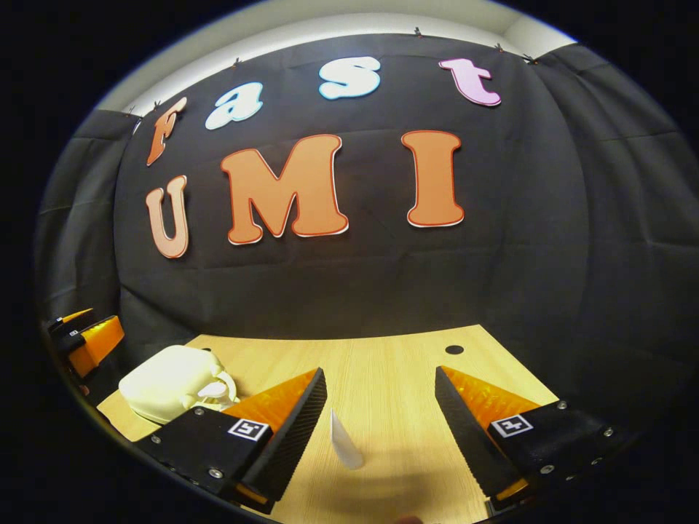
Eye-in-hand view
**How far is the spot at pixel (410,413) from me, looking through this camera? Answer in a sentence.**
The camera depth at the spot at pixel (410,413) is 34.4 centimetres.

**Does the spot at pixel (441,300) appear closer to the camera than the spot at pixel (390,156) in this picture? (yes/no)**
no

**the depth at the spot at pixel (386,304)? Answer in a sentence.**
From where the picture was taken, the spot at pixel (386,304) is about 65.8 centimetres away.

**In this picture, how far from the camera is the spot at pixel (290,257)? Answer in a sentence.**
The depth of the spot at pixel (290,257) is 63.2 centimetres.

